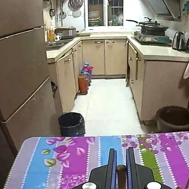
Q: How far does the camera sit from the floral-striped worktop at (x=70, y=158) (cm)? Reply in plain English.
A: The range from the camera to the floral-striped worktop at (x=70, y=158) is 53.1 centimetres.
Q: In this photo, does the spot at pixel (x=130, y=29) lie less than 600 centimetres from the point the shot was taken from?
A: yes
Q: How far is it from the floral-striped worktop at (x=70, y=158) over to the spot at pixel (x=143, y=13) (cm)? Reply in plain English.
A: The 3D distance between the floral-striped worktop at (x=70, y=158) and the spot at pixel (x=143, y=13) comes to 309.3 centimetres.
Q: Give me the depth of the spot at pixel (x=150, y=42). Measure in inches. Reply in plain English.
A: From the viewpoint of this photo, the spot at pixel (x=150, y=42) is 76.6 inches away.
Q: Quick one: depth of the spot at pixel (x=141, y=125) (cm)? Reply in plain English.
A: The camera sees the spot at pixel (x=141, y=125) at a depth of 184.7 centimetres.
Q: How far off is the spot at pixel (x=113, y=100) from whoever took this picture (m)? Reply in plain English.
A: The camera is separated from the spot at pixel (x=113, y=100) by 2.439 metres.
